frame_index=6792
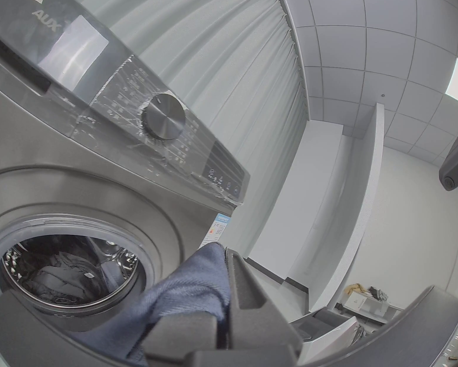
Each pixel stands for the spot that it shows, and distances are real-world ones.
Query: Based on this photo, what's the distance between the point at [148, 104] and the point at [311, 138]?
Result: 322.2 cm
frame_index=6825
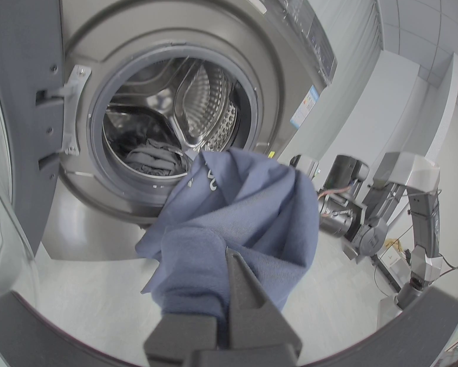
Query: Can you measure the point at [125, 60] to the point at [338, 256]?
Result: 197.9 cm
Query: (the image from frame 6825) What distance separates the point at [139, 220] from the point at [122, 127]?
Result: 33.8 cm
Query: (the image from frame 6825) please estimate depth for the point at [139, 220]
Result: 32.7 cm
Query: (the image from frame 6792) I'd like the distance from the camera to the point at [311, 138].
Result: 275.1 cm
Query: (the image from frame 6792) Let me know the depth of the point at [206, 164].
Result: 26.6 cm
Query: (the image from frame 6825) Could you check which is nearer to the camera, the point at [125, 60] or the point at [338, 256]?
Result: the point at [125, 60]
